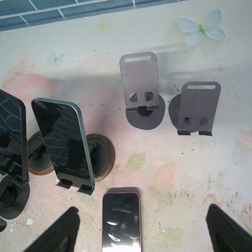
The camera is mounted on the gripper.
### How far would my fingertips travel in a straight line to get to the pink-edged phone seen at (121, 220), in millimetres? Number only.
198

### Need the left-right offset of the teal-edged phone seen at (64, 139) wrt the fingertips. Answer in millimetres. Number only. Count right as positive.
-108

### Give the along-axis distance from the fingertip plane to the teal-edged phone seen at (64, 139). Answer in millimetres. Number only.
117

